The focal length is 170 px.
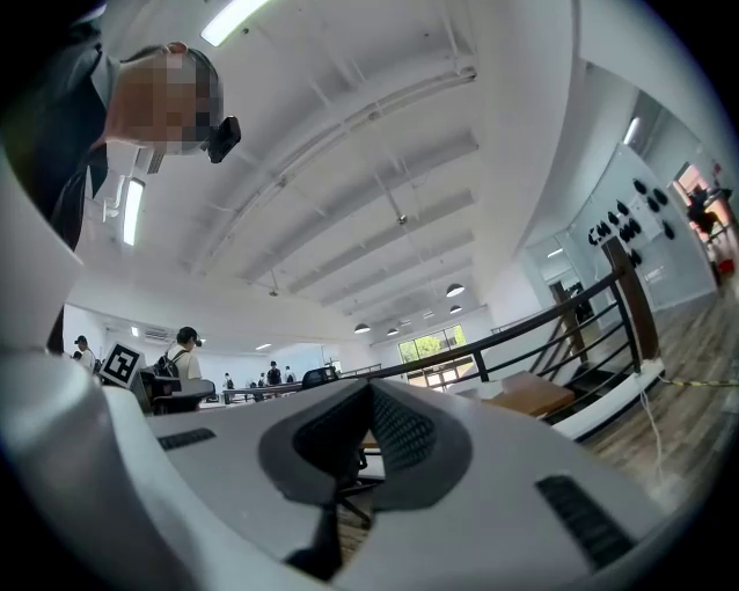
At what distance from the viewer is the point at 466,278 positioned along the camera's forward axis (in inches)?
256.28

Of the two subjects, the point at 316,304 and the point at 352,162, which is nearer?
the point at 352,162

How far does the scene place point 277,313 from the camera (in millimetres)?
5297

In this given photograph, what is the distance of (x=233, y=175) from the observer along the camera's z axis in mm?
1682

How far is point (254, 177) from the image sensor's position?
182.0 cm

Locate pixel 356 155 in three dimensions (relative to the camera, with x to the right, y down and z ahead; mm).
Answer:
(-193, -2052, 2146)

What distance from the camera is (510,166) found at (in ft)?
5.528

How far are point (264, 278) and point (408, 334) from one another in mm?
5648

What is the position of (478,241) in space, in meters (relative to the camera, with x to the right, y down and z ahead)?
(3.206, -1.564, 4.500)

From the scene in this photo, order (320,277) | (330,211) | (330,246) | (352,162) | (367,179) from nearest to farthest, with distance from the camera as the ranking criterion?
(352,162), (367,179), (330,211), (330,246), (320,277)

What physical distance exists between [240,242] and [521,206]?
16.320 feet

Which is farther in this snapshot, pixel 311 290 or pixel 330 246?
pixel 311 290

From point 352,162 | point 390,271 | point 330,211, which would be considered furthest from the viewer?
point 390,271

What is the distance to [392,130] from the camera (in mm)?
1858

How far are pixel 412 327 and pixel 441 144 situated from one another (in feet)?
20.870

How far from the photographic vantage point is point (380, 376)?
4.796 ft

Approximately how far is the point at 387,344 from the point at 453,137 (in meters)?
7.175

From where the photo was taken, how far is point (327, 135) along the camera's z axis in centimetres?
157.3

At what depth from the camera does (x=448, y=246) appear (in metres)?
4.899

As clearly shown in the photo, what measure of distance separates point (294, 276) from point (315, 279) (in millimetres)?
632

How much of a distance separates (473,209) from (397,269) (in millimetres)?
2802

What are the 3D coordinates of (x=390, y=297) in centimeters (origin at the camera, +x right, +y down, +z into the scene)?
(82.1, 6.7, 664.3)
